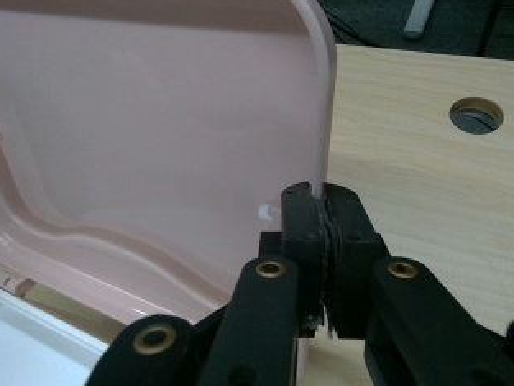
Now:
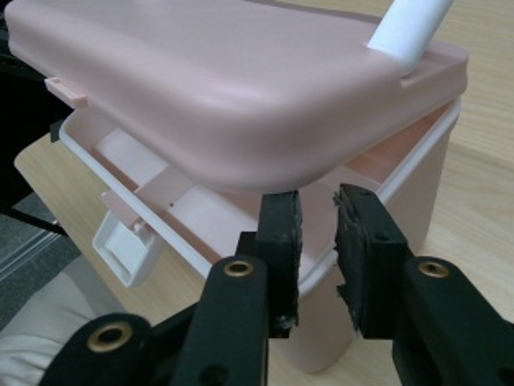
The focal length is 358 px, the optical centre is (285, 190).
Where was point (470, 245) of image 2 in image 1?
out of view
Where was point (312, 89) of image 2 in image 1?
out of view
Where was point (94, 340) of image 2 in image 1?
on the gripper
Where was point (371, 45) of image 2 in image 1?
out of view
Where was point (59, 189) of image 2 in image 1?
out of view
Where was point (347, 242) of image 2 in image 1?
on the gripper
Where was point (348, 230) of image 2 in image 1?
on the gripper
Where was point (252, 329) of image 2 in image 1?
on the gripper
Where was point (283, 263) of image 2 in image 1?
on the gripper
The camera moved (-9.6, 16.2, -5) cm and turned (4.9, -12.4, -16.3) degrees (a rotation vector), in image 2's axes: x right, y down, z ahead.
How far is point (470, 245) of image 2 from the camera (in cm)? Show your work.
In image 1: out of view, so can't triangulate
Depth ≈ 26.5 cm
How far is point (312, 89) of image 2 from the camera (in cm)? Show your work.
In image 1: out of view, so can't triangulate
Depth ≈ 8.6 cm
